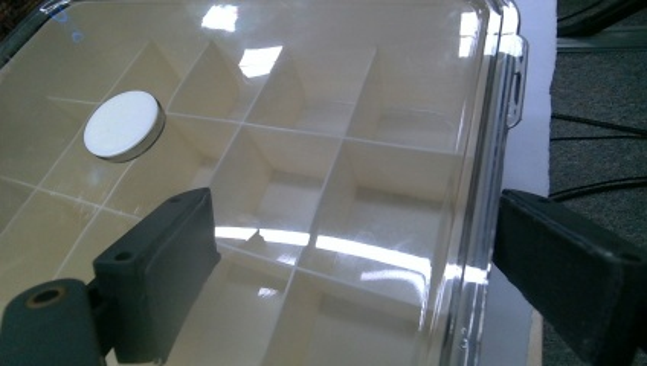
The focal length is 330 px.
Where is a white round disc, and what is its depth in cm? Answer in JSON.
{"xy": [121, 127], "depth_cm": 14.1}
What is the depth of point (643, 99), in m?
0.89
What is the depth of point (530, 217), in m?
0.08
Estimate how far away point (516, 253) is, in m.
0.08
